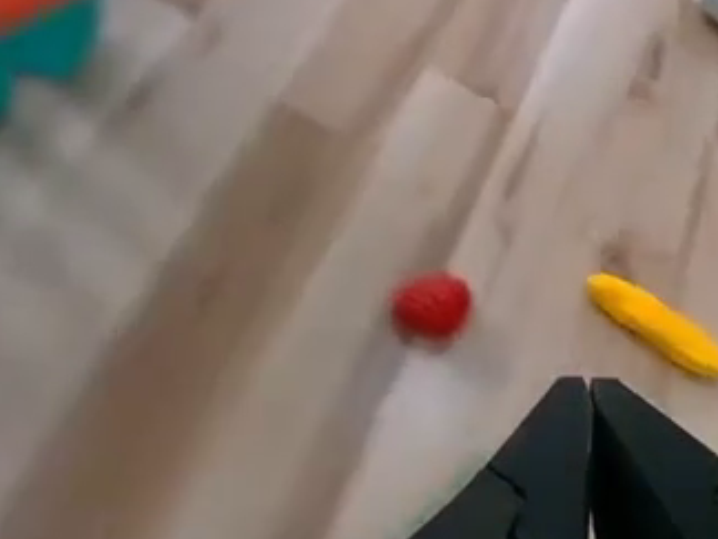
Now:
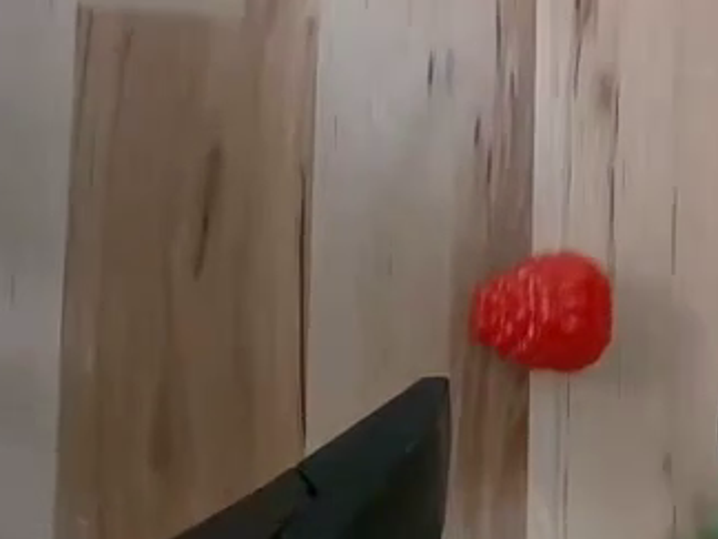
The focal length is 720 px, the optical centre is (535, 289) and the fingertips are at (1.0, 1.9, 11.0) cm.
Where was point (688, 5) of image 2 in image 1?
[560, 211]
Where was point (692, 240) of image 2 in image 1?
[528, 310]
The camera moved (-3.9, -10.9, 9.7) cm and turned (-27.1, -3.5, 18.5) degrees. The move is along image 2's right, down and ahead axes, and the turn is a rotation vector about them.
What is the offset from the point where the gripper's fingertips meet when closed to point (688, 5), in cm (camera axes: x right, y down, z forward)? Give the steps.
Match in image 1: (560, 211)
Lens distortion: small
With the camera's turn undone = (560, 211) rotated by (27.1, 3.5, -18.5) degrees = (519, -191)
Shift in y = -191 - 5 = -196 px
Pixels from centre = -191 - 289 = -480 px
Depth = (focal length * move down - pixels from centre * move ahead) / shift = (720 * (-10.9) - (-480) * 9.7) / (-196) = (-7848 - (-4656)) / (-196) = -3192 / (-196) = 16.3 cm
Right of the camera = (x - centre x) * depth / focal length = (688 - 535) * 16.3 / 720 = 3.5 cm
Down from the camera = (y - centre y) * depth / focal length = (5 - 289) * 16.3 / 720 = -6.4 cm
From the fingertips = (right, down, depth) - fingertips = (3.5, -6.4, 16.3) - (1.0, 1.9, 11.0) = (2.5, -8.3, 5.3) cm
Would the fingertips close on that exact spot? no
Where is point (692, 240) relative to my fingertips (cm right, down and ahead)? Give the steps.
Match in image 1: (528, 310)
Lens distortion: small
With the camera's turn undone = (528, 310) rotated by (27.1, 3.5, -18.5) degrees = (522, -53)
Shift in y = -53 - 240 = -293 px
Pixels from centre = -53 - 289 = -342 px
Depth = (focal length * move down - pixels from centre * move ahead) / shift = (720 * (-10.9) - (-342) * 9.7) / (-293) = (-7848 - (-3317.4)) / (-293) = -4530.6 / (-293) = 15.5 cm
Right of the camera = (x - centre x) * depth / focal length = (692 - 535) * 15.5 / 720 = 3.4 cm
Down from the camera = (y - centre y) * depth / focal length = (240 - 289) * 15.5 / 720 = -1.1 cm
From the fingertips = (right, down, depth) - fingertips = (3.4, -1.1, 15.5) - (1.0, 1.9, 11.0) = (2.4, -3.0, 4.5) cm
Would the fingertips close on that exact spot? no
